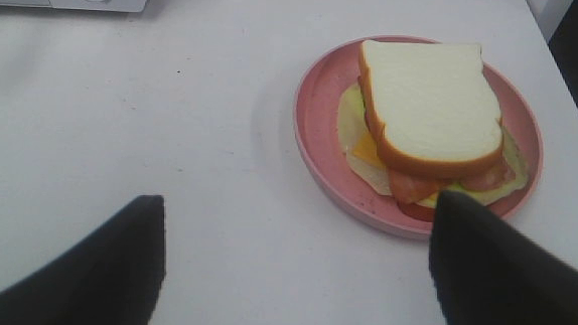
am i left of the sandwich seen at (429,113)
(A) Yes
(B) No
A
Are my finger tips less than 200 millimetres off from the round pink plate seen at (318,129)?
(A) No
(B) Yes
A
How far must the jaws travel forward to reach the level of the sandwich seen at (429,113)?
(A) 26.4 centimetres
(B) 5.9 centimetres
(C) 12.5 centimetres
A
